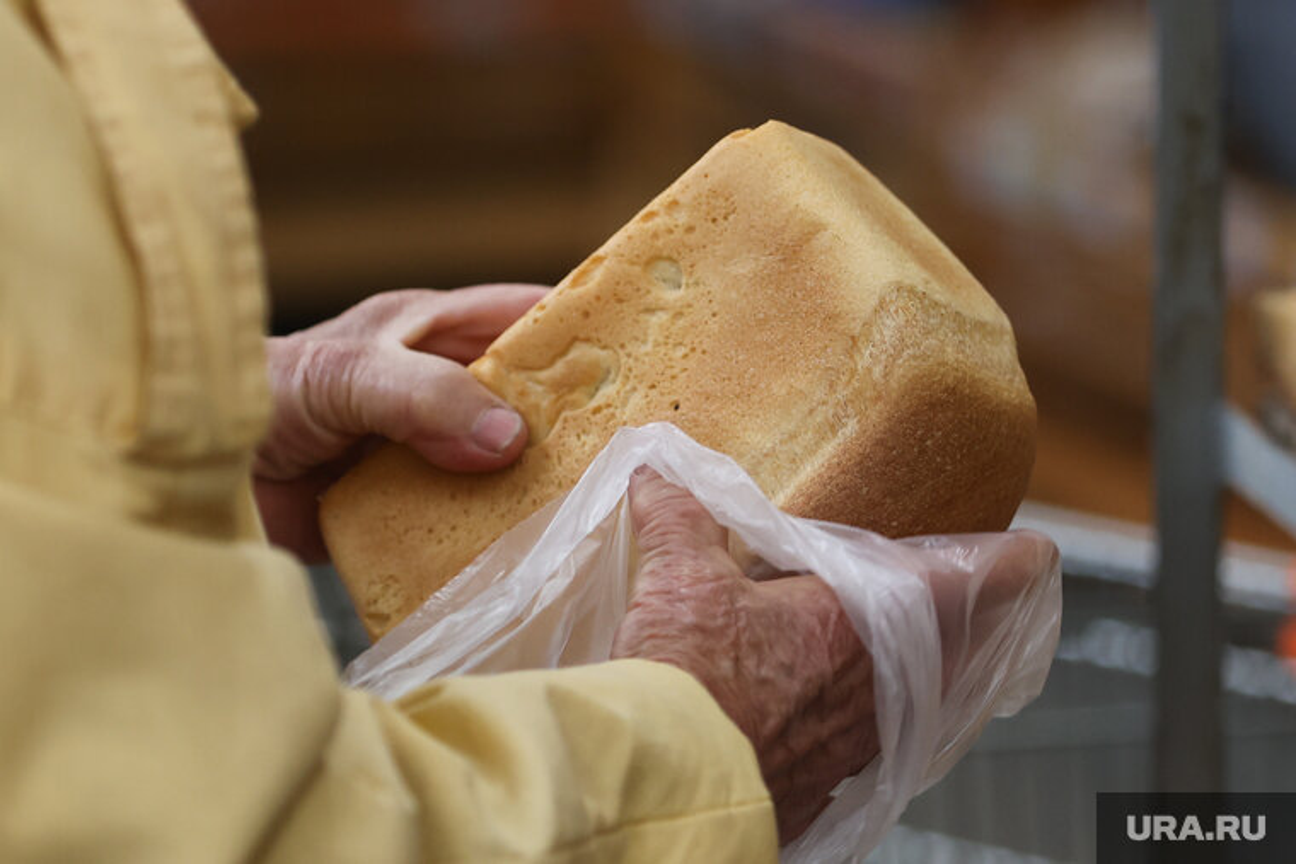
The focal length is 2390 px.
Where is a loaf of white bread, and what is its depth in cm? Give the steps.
Location: (735, 368)
Opposite edges: (326, 496), (991, 302)
Size in the image = sqrt((991 - 326)^2 + (496 - 302)^2) = 693 px
True size ≈ 20.0 cm
Depth = focal length * true size / size in the image = 2390 * 20.0 / 693 = 69.0 cm
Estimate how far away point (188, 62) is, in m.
0.502
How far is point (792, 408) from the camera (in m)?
0.676
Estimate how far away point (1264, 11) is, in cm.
96.2
